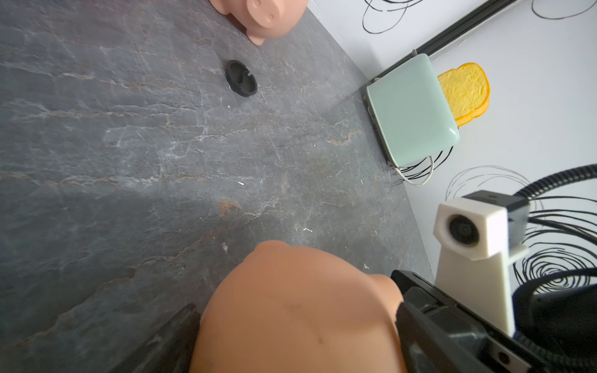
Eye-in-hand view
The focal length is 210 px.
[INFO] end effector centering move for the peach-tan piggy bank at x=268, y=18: 2.8 cm left; 13.6 cm up
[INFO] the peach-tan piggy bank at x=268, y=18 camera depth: 20.8 cm
